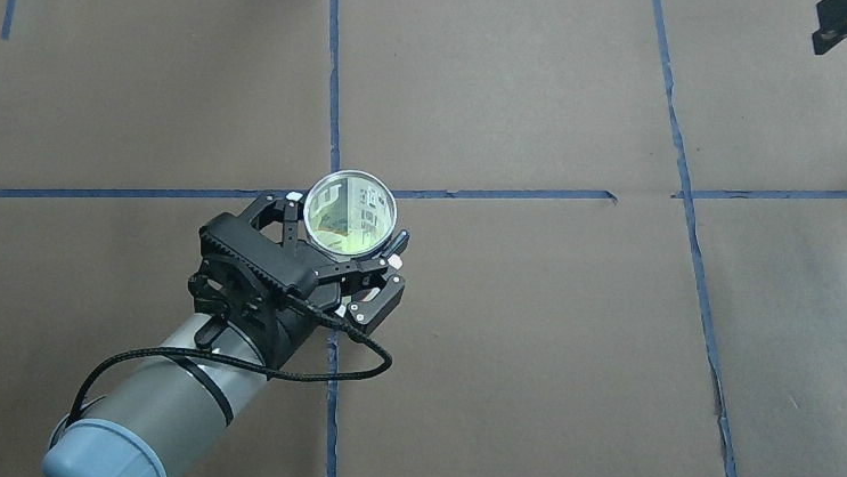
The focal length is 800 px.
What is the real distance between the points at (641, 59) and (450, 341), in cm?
43.5
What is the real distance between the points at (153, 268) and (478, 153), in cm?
38.8
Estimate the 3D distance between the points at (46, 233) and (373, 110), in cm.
39.5
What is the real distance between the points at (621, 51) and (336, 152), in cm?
37.4
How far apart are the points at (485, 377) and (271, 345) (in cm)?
31.5
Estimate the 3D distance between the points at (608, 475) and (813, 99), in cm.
52.3
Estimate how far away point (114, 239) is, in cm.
87.8
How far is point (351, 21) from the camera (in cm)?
97.9
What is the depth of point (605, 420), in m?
0.810
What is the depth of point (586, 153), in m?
0.922
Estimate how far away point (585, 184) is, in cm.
90.2
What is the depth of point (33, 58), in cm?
95.4
